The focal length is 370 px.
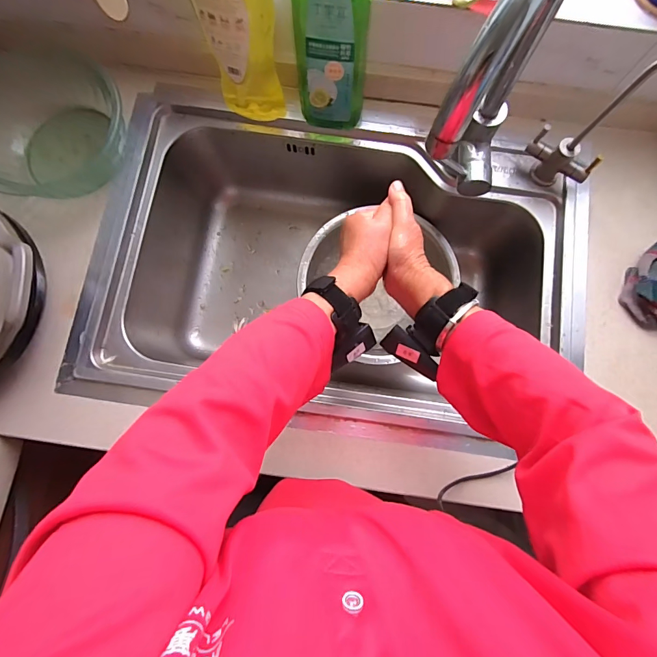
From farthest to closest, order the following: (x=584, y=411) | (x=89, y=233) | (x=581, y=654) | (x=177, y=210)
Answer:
(x=177, y=210), (x=89, y=233), (x=584, y=411), (x=581, y=654)

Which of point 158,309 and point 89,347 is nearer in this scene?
point 89,347

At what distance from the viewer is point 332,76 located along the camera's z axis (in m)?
0.458

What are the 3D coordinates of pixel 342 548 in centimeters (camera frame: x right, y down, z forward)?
(1.0, 14.2, 24.6)

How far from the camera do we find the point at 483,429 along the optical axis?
0.351 metres

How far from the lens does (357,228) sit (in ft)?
1.270

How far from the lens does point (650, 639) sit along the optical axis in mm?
163

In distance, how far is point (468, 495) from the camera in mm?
475

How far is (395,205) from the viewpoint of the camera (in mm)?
391

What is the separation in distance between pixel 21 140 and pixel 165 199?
0.678 feet

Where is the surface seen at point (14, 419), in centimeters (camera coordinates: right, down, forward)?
(-43.3, 12.4, 53.9)

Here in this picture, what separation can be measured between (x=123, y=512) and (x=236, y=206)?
66.4cm

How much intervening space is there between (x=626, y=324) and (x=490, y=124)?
1.098 feet

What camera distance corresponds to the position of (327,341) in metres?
0.333

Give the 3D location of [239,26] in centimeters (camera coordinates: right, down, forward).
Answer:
(-10.4, -35.7, 42.0)

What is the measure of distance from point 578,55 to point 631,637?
2.042ft

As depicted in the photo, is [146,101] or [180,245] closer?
[146,101]

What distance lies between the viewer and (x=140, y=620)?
0.535 ft

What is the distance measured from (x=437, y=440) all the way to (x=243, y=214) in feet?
1.853

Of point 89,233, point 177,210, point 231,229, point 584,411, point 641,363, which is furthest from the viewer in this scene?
point 231,229

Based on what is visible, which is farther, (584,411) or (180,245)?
(180,245)

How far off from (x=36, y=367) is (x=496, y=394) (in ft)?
1.956

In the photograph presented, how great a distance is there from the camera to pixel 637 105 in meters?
0.500
